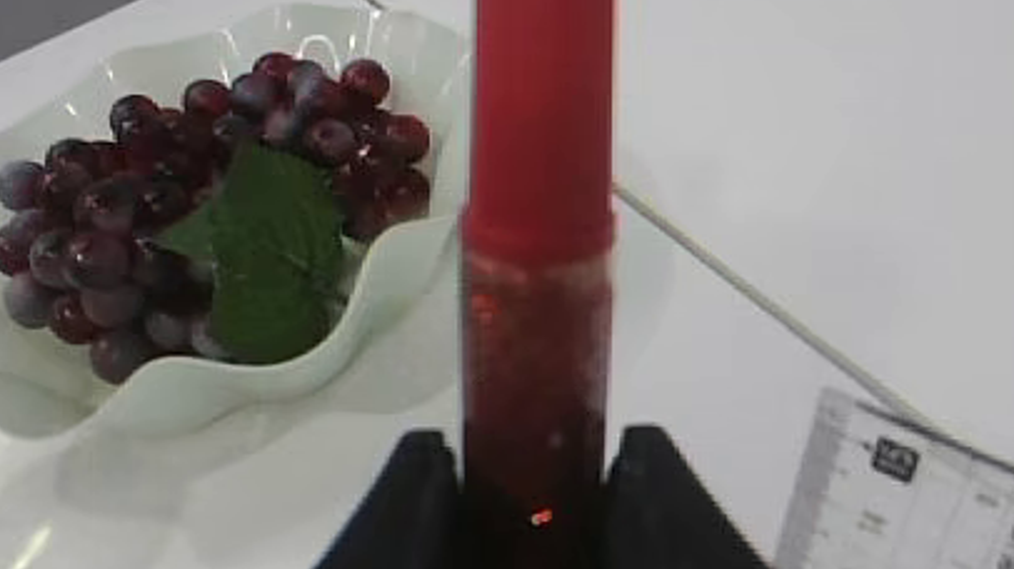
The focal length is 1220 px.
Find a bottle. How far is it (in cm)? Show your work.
Position in the image: (540, 218)
Opposite edges: (462, 361), (606, 362)
Size in the image = √((606 - 462)² + (362 - 361)²) = 144 px
True size ≈ 1.3 cm
Depth = focal length · true size / size in the image = 1220 · 1.3 / 144 = 11.0 cm
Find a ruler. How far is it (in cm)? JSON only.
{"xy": [917, 542], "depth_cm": 14.8}
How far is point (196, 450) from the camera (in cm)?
39.2
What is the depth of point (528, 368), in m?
0.110
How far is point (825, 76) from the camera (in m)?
0.473
